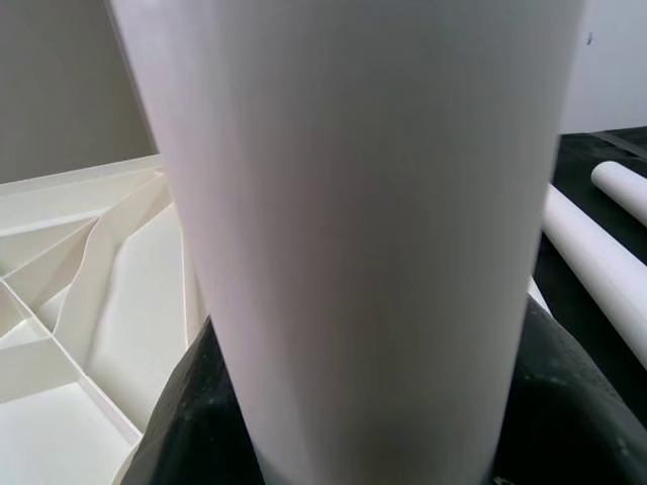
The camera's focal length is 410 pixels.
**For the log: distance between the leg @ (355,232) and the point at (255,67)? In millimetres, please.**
20

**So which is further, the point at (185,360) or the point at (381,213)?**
point at (185,360)

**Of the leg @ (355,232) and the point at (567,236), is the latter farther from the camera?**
yep

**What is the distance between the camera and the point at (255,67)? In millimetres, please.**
40

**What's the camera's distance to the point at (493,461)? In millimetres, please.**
64

